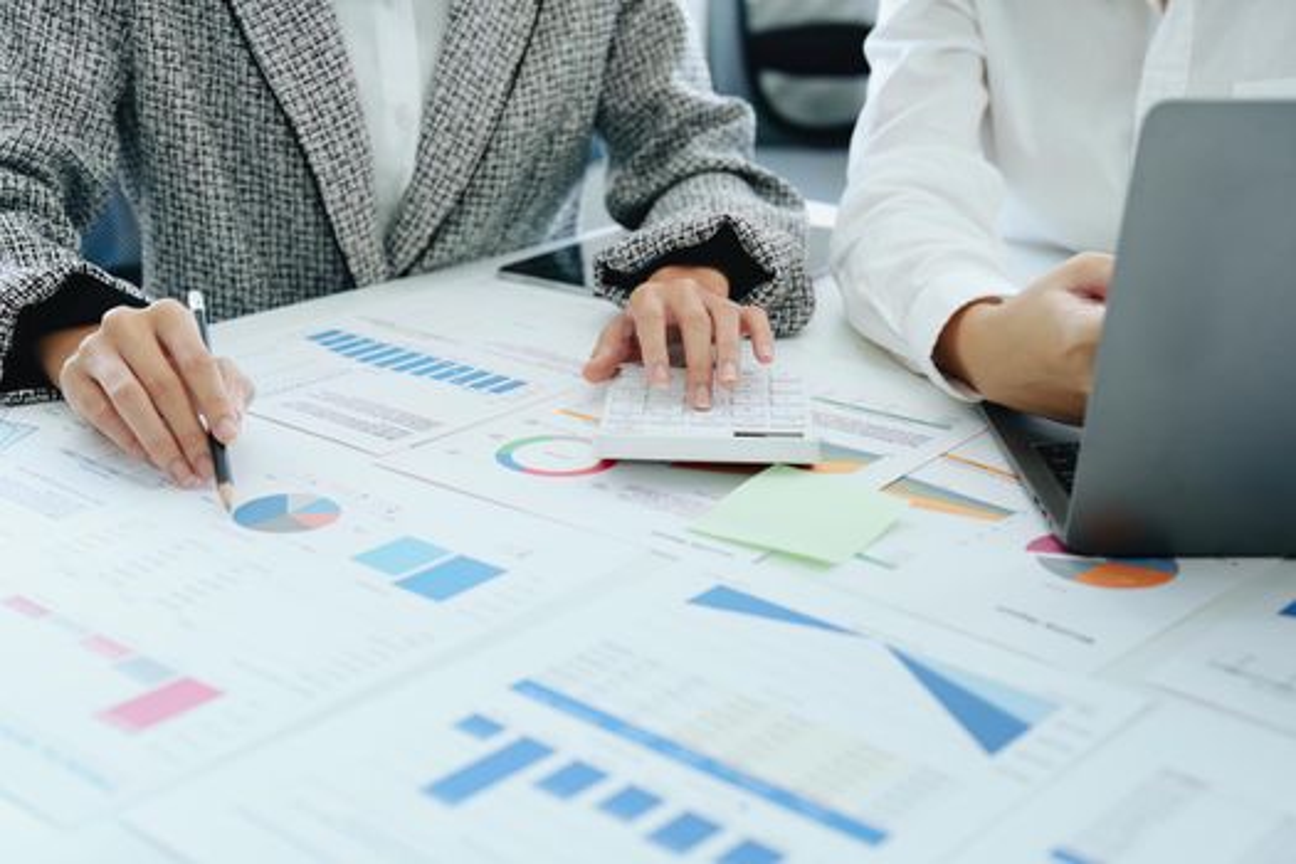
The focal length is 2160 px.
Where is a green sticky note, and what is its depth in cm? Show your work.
Pixel: (803, 514)
Edges: (694, 524), (899, 514)
Apparent span = sqrt((899 - 694)^2 + (524 - 514)^2) = 205 px
Actual span: about 9.3 cm
Distance from the camera = focal length * actual span / apparent span = 2160 * 9.3 / 205 = 98.0 cm
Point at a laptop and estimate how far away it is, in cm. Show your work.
Pixel: (1188, 354)
Edges: (1144, 556), (1242, 102)
Apparent span = sqrt((1242 - 1144)^2 + (556 - 102)^2) = 464 px
Actual span: about 19.4 cm
Distance from the camera = focal length * actual span / apparent span = 2160 * 19.4 / 464 = 90.3 cm
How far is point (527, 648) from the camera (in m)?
0.869
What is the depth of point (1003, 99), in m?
1.347
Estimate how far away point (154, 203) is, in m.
1.388
